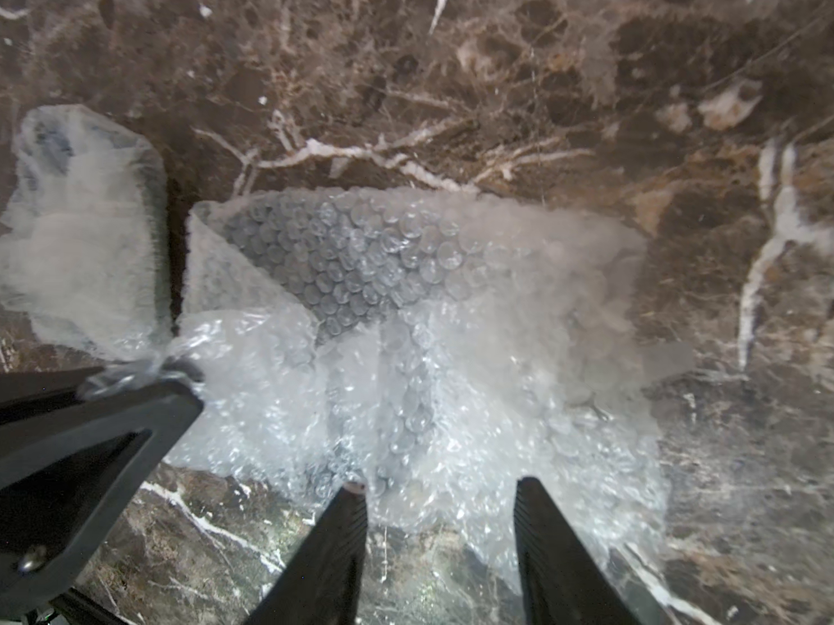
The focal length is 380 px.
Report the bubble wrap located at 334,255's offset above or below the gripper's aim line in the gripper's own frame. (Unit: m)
Go 0.024 m up.
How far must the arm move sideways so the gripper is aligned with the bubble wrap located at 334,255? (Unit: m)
Maybe 0.047 m left.
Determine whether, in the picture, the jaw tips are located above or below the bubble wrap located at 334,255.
In the picture, the jaw tips are below the bubble wrap located at 334,255.
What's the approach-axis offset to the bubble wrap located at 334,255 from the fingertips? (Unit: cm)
9.1 cm from the fingertips.
